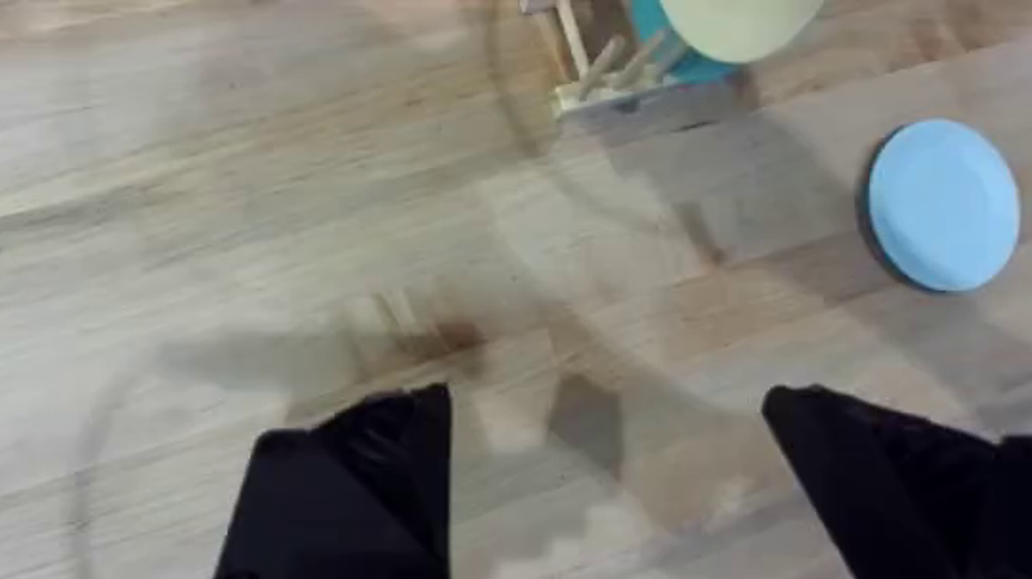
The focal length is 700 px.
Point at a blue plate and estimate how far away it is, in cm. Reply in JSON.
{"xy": [943, 188], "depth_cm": 45.9}
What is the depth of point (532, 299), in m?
0.407
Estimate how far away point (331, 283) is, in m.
0.387
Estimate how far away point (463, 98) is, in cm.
41.0
